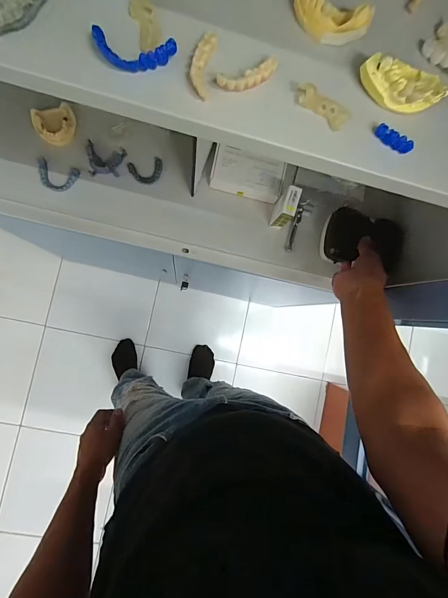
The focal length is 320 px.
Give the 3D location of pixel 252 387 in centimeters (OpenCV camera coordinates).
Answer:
(11.8, 37.3, 135.1)

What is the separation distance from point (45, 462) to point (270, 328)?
1076mm

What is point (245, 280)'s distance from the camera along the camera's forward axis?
1347mm

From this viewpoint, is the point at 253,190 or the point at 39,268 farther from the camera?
the point at 39,268

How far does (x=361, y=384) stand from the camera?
40.7 centimetres

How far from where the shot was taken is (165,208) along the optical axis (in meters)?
0.611

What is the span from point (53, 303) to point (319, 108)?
1.297 metres

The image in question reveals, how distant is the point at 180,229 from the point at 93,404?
1.123 metres

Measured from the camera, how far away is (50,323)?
50.62 inches

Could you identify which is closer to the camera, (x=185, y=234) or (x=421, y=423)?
(x=421, y=423)

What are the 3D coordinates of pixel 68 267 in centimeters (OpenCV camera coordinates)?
(-62.5, -12.8, 128.5)

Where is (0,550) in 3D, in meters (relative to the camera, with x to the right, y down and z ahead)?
(-0.850, 0.956, 1.214)

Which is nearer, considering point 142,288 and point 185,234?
point 185,234

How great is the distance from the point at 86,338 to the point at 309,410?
99.7 centimetres

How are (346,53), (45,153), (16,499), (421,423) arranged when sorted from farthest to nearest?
(16,499)
(45,153)
(421,423)
(346,53)

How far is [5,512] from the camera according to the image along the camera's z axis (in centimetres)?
121.2

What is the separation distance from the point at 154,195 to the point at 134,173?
58 mm

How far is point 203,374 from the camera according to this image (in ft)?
4.292

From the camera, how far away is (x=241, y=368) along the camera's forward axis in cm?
135.1

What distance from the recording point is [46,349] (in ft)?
4.214

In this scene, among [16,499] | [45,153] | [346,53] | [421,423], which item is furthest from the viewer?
[16,499]

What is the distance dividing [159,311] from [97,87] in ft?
3.573

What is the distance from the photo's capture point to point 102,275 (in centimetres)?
137.1
